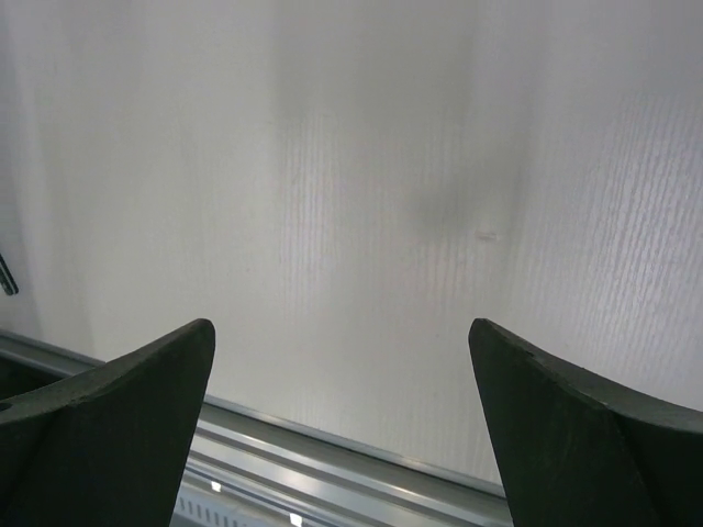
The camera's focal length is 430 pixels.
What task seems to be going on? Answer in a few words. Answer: Unclear; the gripper is open and empty.
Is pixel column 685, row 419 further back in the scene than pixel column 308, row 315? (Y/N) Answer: N
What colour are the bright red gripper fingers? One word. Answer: Black
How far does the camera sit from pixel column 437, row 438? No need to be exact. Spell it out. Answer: thirty-one centimetres
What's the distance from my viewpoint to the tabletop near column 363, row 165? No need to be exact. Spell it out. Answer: twenty-seven centimetres
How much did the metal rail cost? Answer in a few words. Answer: Can't tell from the photo.
